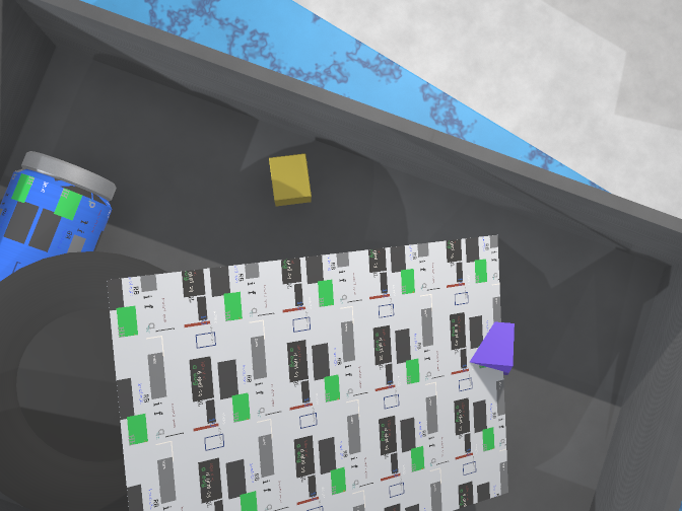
What's the z-distance of the jar at (42, 219) from the camera?
[A] 1.232 m
[B] 0.258 m
[C] 0.118 m
[D] 0.563 m
D
What's the range from the camera to the block at (290, 179)?
[A] 0.227 m
[B] 0.376 m
[C] 0.623 m
[D] 0.137 m
C
What is the distance between the camera and the spot at pixel (343, 507)?
[A] 0.526 m
[B] 0.326 m
A
